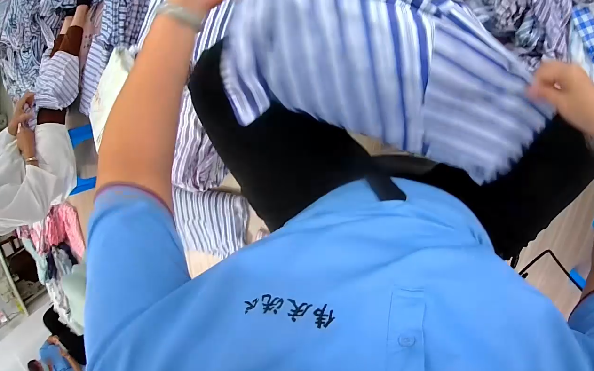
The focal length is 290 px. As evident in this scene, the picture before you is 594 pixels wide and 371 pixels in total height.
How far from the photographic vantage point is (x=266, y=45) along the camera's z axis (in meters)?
0.286

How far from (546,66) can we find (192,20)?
418 mm

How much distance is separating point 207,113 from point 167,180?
0.458ft

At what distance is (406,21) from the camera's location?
233 mm

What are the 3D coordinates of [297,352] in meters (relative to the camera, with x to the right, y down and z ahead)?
(-0.005, 0.104, 0.160)

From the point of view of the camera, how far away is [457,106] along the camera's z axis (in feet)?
0.915

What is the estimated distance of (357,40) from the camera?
25.6 cm

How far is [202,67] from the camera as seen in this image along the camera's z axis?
359mm

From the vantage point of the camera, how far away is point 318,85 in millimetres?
297

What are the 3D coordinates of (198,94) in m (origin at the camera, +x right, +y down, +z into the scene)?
(-0.143, -0.123, 0.376)

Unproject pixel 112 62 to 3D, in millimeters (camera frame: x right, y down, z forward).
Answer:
(-655, -390, 768)

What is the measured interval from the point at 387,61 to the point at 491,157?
0.602 ft

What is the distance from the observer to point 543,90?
0.231 m

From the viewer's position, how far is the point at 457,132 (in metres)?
0.296

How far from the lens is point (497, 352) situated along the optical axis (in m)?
0.144
